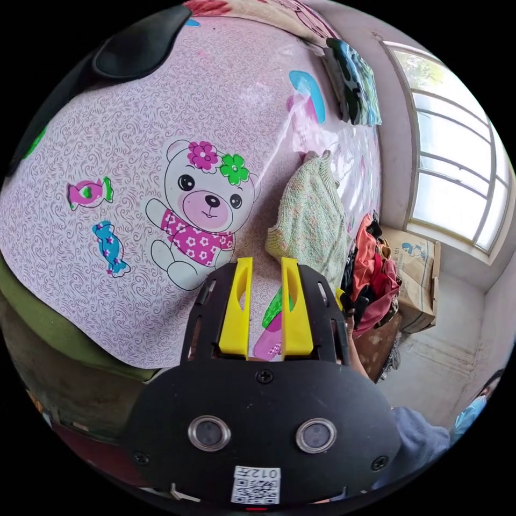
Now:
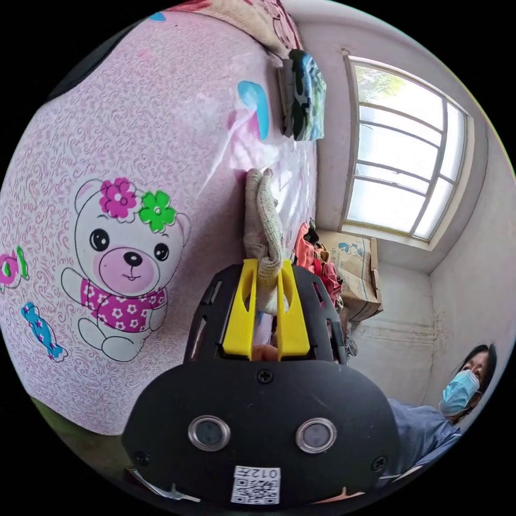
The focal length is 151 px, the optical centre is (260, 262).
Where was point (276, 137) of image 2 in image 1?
[333, 122]
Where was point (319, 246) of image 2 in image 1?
[381, 242]
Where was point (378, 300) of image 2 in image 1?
[433, 312]
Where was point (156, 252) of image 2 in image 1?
[232, 200]
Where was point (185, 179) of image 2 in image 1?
[256, 148]
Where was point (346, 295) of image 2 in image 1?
[403, 301]
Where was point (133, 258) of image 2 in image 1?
[213, 200]
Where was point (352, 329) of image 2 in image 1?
[401, 340]
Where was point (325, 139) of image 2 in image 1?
[386, 127]
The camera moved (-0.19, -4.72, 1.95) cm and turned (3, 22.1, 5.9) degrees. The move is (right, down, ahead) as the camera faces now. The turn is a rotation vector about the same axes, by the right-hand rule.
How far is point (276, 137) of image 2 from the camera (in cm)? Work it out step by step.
Same point in image 1: (333, 122)
Lens distortion: too large to triangulate
Depth by eye: about 35.8 cm
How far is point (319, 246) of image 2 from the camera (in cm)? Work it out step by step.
Same point in image 1: (381, 242)
Lens distortion: too large to triangulate
Depth by eye: about 139.1 cm
